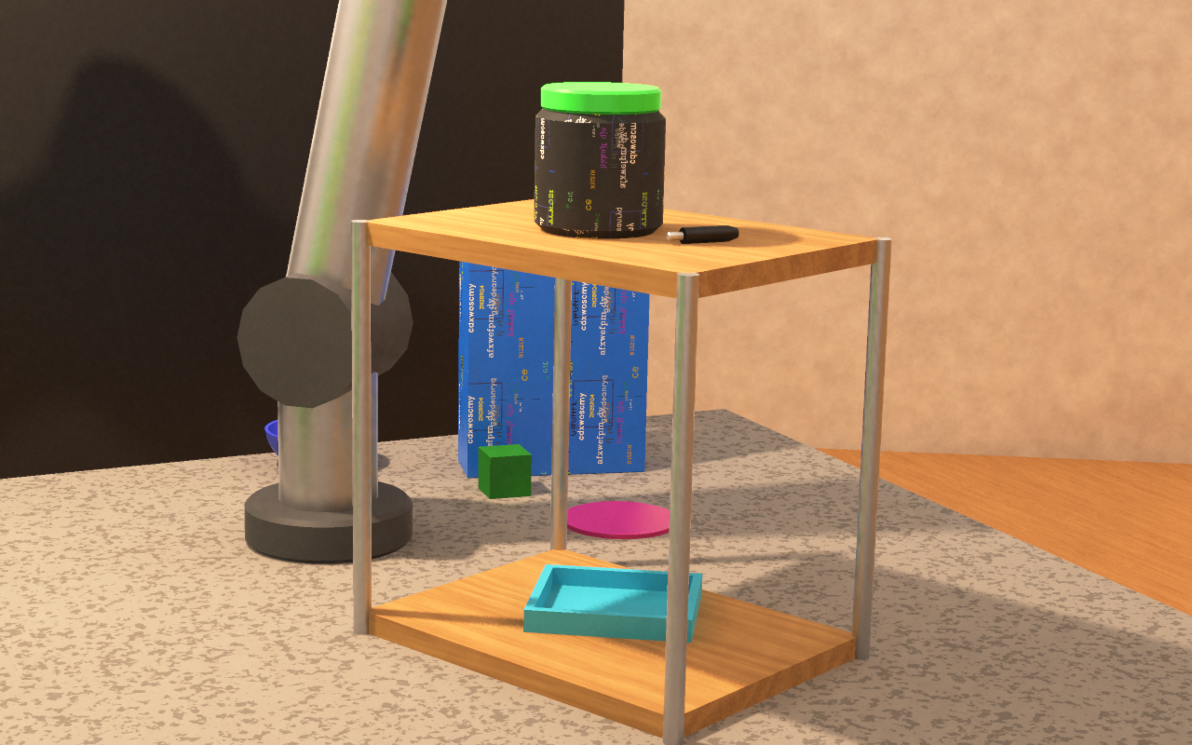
How far off is the block @ x=504, y=471 from the coaster @ x=618, y=520, in centimeters? Tell me briefly.
=> It's about 13 centimetres.
Quick one: depth of the block @ x=504, y=471, in centimeters? Tell me briefly.
=> Depth: 175 centimetres.
Work out whether point x=834, y=386 or the coaster @ x=618, y=520 is the more distant one. Tell me briefly.
=> That would be point x=834, y=386.
Tell me the distance between the camera and the tray @ x=605, y=602. Answer in centimeters. Tell me briefly.
=> 143 centimetres.
camera to the box @ x=523, y=371 distance pls
Answer in centimeters. Tell me briefly.
=> The camera is 180 centimetres from the box @ x=523, y=371.
Estimate depth: point x=600, y=418. Answer in centimeters. Tell me briefly.
=> Its depth is about 183 centimetres.
depth from camera for point x=612, y=521
Answer in centimeters. Tell me briefly.
=> Around 168 centimetres.
The tray @ x=605, y=602 from the box @ x=523, y=371, distance, in centimeters? Tell me briefly.
=> About 41 centimetres.
